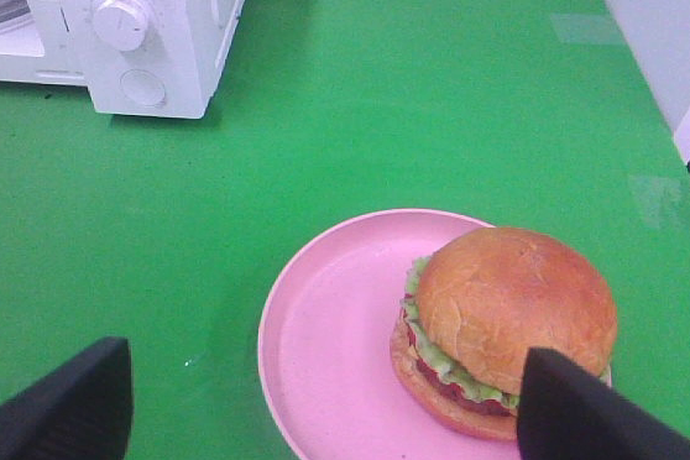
(1) is the gripper right of the burger
Solution: No
(2) Find: distance between gripper tips and the pink plate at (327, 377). In metres, please.
Solution: About 0.27 metres
(3) How much reach is still needed along the approach axis to get level with the burger? In metres, please.
Solution: About 0.18 metres
